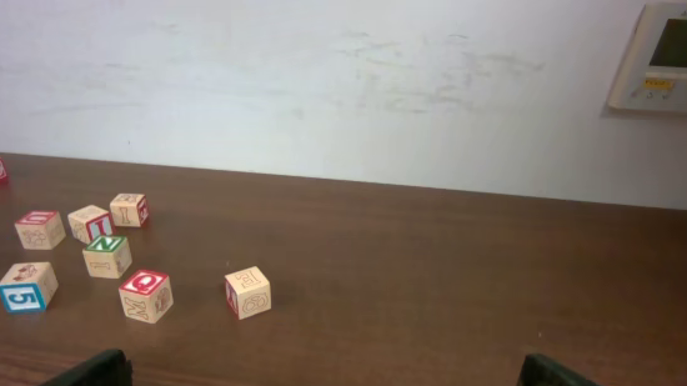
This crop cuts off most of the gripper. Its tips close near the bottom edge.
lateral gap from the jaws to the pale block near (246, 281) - left 6.7 centimetres
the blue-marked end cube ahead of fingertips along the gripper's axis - 20.8 centimetres
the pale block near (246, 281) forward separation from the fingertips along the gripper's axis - 22.6 centimetres
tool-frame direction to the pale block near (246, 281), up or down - down
